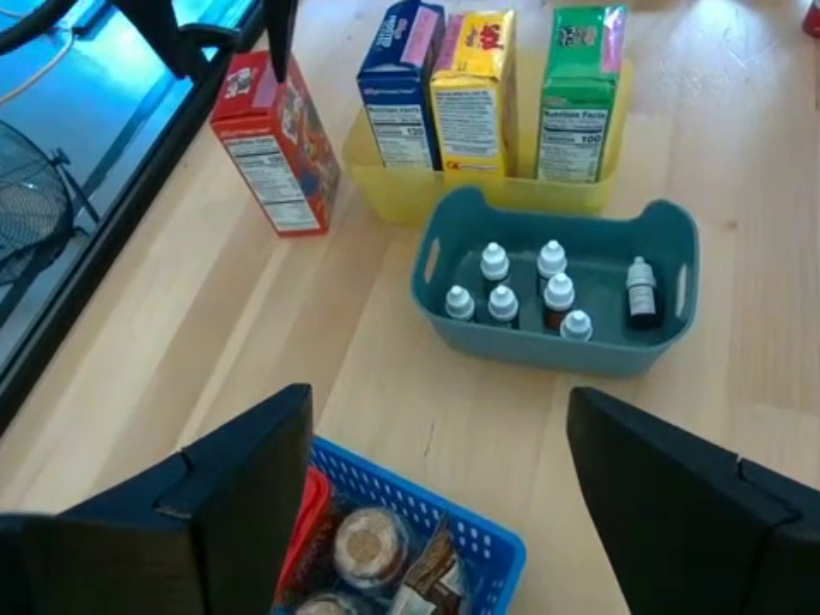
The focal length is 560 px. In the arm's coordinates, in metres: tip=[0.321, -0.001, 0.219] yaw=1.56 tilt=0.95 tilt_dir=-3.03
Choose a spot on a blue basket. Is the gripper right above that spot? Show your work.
Blue basket: at (491, 547)
Where the gripper would land: (483, 576)
Gap right in the image ≈ 0.006 m
Gap up in the image ≈ 0.008 m
Image right, in the arm's axes = (cos(yaw), sin(yaw)) = (cos(1.56), sin(1.56)) = (0.011, 1.000)
Image up, in the arm's axes = (-sin(yaw), cos(yaw)) = (-1.000, 0.011)
Move = gap right × image right + gap up × image up = 0.006 × (0.011, 1.000) + 0.008 × (-1.000, 0.011) = (-0.008, 0.006) m
Goal = tip + move = (0.321, -0.001) + (-0.008, 0.006) = (0.313, 0.005) m
Distance to move = √((-0.008)² + 0.006²) = 0.010 m
Lined up (within 0.02 m)? 0.010 < 0.02, so yes
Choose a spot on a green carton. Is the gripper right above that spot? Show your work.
Green carton: at (590, 26)
Where the gripper would land: (483, 576)
Gap right in the image ≈ 0.092 m
Gap up in the image ≈ 0.265 m
Image right, in the arm's axes = (cos(yaw), sin(yaw)) = (cos(1.56), sin(1.56)) = (0.011, 1.000)
Image up, in the arm's axes = (-sin(yaw), cos(yaw)) = (-1.000, 0.011)
Move = gap right × image right + gap up × image up = 0.092 × (0.011, 1.000) + 0.265 × (-1.000, 0.011) = (-0.264, 0.095) m
Goal = tip + move = (0.321, -0.001) + (-0.264, 0.095) = (0.057, 0.094) m
Distance to move = √((-0.264)² + 0.095²) = 0.281 m
Lined up (within 0.02 m)? 0.281 ≥ 0.02, so no
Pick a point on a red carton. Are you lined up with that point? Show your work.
Red carton: at (267, 125)
Where the gripper would land: (483, 576)
Gap right in the image ≈ -0.107 m
Gap up in the image ≈ 0.249 m
Image right, in the arm's axes = (cos(yaw), sin(yaw)) = (cos(1.56), sin(1.56)) = (0.011, 1.000)
Image up, in the arm's axes = (-sin(yaw), cos(yaw)) = (-1.000, 0.011)
Move = gap right × image right + gap up × image up = -0.107 × (0.011, 1.000) + 0.249 × (-1.000, 0.011) = (-0.250, -0.104) m
Goal = tip + move = (0.321, -0.001) + (-0.250, -0.104) = (0.071, -0.105) m
Distance to move = √((-0.250)² + (-0.104)²) = 0.271 m
Lined up (within 0.02 m)? 0.271 ≥ 0.02, so no
